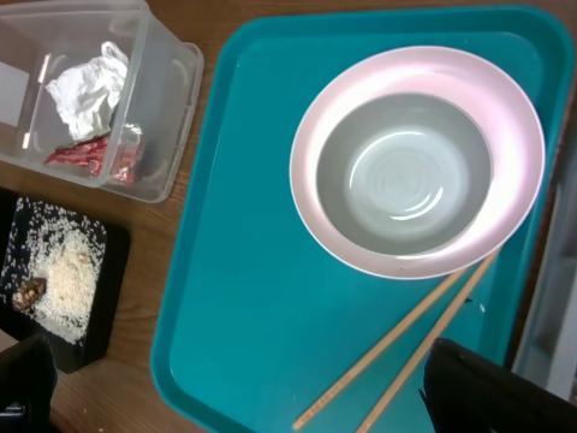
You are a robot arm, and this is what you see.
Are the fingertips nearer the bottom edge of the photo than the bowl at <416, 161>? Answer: Yep.
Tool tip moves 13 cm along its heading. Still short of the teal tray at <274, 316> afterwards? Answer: Yep
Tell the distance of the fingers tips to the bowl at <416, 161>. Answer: About 27.1 cm from the bowl at <416, 161>.
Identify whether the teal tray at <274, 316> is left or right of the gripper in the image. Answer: Looks like right.
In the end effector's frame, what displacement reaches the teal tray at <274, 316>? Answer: Go 3.3 cm right, 16.8 cm down and 22.3 cm forward.
